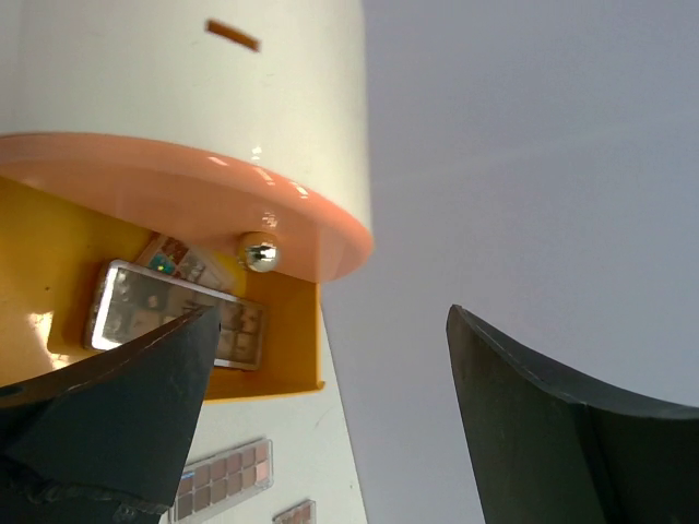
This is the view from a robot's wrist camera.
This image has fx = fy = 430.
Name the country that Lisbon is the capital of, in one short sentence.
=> Lisbon is the capital of Portugal.
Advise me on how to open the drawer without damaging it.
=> Grip the round knob gently and pull straight outward with slow, even force.
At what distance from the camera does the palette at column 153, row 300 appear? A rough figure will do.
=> Approximately 26cm.
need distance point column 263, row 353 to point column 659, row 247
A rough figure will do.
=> Somewhere around 40cm.
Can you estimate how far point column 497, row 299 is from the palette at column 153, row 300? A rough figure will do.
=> 39cm or so.
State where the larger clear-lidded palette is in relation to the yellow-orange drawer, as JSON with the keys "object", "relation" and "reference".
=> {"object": "clear-lidded palette", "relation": "in", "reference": "yellow-orange drawer"}
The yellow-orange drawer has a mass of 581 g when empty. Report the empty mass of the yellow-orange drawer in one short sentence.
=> The empty drawer has a mass of 581 g.
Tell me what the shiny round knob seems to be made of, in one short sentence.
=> It seems to be made of polished metal, or plastic with a metallic finish.
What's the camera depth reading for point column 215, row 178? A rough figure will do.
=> Point column 215, row 178 sits about 16cm away.
